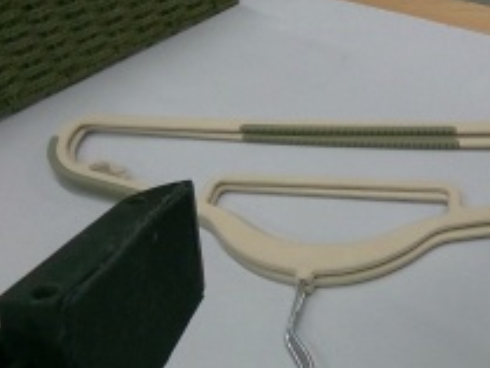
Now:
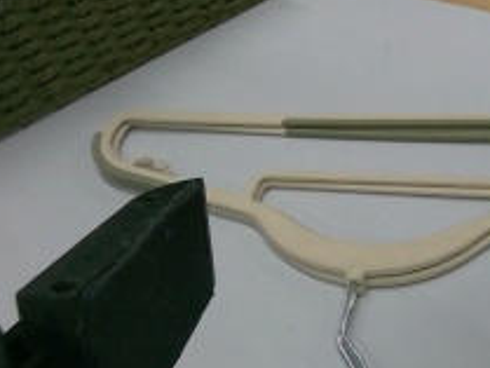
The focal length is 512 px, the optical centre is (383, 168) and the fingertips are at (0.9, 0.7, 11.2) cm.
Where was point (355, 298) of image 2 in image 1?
[304, 296]
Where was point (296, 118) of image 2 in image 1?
[254, 124]
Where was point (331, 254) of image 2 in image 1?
[282, 254]
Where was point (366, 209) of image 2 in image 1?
[318, 212]
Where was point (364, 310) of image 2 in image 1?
[312, 308]
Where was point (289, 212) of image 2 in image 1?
[243, 214]
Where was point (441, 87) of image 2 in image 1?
[396, 96]
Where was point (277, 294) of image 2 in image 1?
[229, 293]
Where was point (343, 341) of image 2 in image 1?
[291, 337]
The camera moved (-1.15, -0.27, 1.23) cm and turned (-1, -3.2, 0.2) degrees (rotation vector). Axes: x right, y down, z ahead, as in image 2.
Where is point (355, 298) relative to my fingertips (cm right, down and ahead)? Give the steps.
Match in image 1: (304, 296)
Lens distortion: small
With the camera's turn undone = (304, 296) rotated by (1, 3.2, -0.2) degrees = (334, 286)
Parallax in x = 334 − 355 = -21 px
Pixels from centre = 334 − 383 = -49 px
Depth = (focal length × move right − pixels from centre × move ahead) / parallax = (512 × (-1.15) − (-49) × 1.23) / (-21) = (-588.8 − (-60.27)) / (-21) = -528.53 / (-21) = 25.2 cm
Right of the camera = (x − centre x) × depth / focal length = (355 − 383) × 25.2 / 512 = -1.4 cm
Down from the camera = (y − centre y) × depth / focal length = (298 − 168) × 25.2 / 512 = 6.4 cm
Offset = (right, down, depth) − fingertips = (-1.4, 6.4, 25.2) − (0.9, 0.7, 11.2) = (-2.3, 5.7, 14.0) cm
Between the fingers? no
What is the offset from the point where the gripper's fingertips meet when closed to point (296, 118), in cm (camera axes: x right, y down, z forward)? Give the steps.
Match in image 1: (254, 124)
Lens distortion: small, but there's too little parallax to triangulate reliably
Depth ≈ 35.1 cm
Right of the camera = (x − centre x) × depth / focal length = (296 − 383) × 35.1 / 512 = -6.0 cm
Down from the camera = (y − centre y) × depth / focal length = (118 − 168) × 35.1 / 512 = -3.4 cm
Offset = (right, down, depth) − fingertips = (-6.0, -3.4, 35.1) − (0.9, 0.7, 11.2) = (-6.9, -4.1, 23.9) cm
Between the fingers? no
